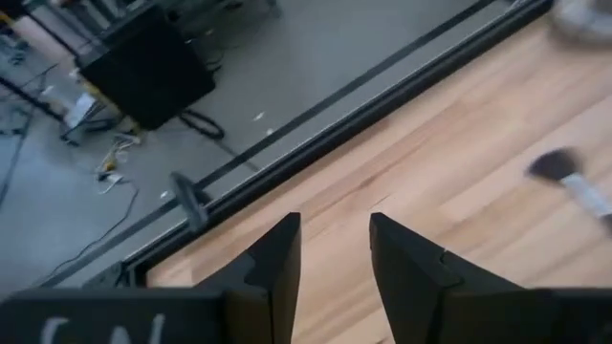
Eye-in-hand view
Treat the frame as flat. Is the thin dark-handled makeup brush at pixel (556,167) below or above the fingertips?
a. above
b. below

a

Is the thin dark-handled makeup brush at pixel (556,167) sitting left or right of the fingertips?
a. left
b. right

b

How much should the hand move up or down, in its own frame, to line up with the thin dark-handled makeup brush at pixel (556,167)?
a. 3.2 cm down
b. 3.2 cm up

a

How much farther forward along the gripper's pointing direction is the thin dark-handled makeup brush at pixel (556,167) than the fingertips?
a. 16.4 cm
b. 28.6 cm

a

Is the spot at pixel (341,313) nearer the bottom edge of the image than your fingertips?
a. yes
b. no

a

